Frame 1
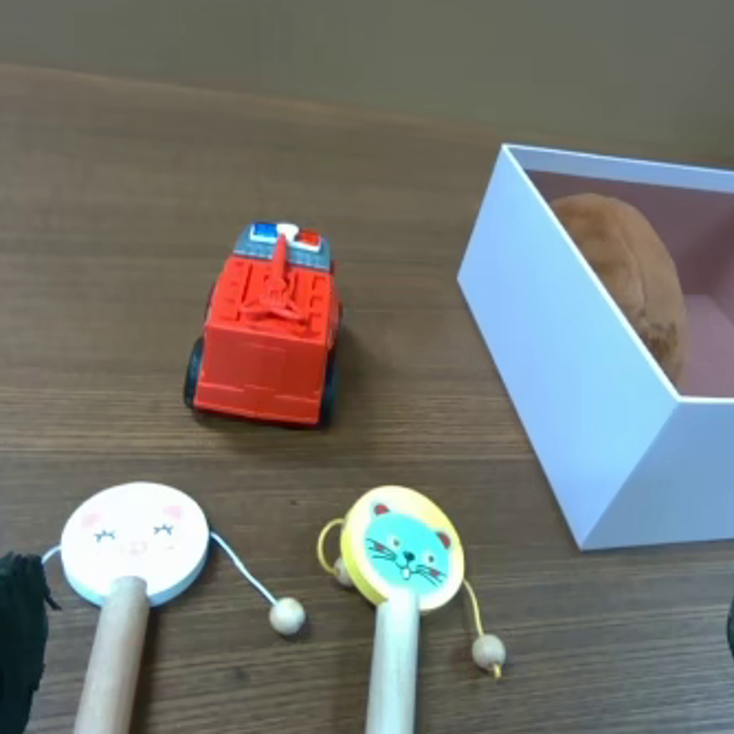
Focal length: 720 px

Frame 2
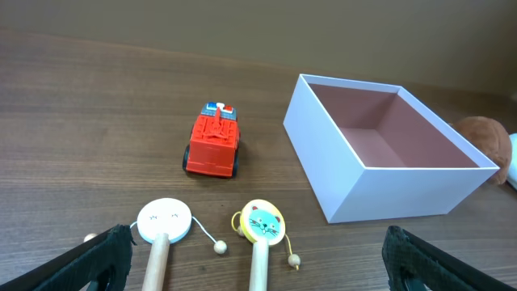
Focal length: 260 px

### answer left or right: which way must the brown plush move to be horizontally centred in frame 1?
Left.

